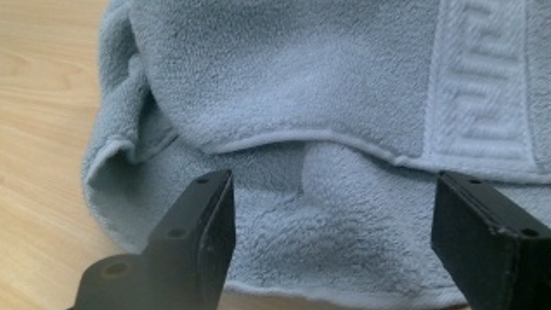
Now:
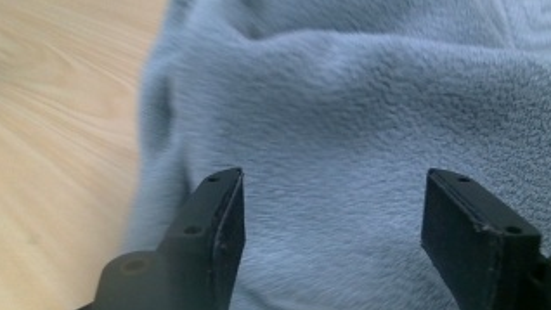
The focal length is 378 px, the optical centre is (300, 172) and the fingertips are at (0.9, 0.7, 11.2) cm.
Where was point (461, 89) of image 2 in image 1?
out of view
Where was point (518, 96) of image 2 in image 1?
out of view
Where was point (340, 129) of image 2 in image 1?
[264, 31]
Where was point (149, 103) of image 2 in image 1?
[108, 45]
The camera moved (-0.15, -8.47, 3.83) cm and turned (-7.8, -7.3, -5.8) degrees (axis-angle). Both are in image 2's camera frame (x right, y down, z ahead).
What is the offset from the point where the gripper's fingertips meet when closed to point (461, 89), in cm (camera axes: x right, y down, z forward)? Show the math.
Same point in image 1: out of view, so can't triangulate
Depth ~ 13.6 cm
Right of the camera = (x - centre x) * depth / focal length = (461 - 300) * 13.6 / 378 = 5.8 cm
Down from the camera = (y - centre y) * depth / focal length = (89 - 172) * 13.6 / 378 = -3.0 cm
From the fingertips = (right, down, depth) - fingertips = (5.8, -3.0, 13.6) - (0.9, 0.7, 11.2) = (4.9, -3.7, 2.4) cm
Between the fingers? no
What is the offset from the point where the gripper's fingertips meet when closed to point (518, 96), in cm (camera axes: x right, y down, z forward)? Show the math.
Same point in image 1: out of view, so can't triangulate
Depth ~ 13.2 cm
Right of the camera = (x - centre x) * depth / focal length = (518 - 300) * 13.2 / 378 = 7.6 cm
Down from the camera = (y - centre y) * depth / focal length = (96 - 172) * 13.2 / 378 = -2.7 cm
From the fingertips = (right, down, depth) - fingertips = (7.6, -2.7, 13.2) - (0.9, 0.7, 11.2) = (6.7, -3.4, 2.0) cm
Between the fingers? no
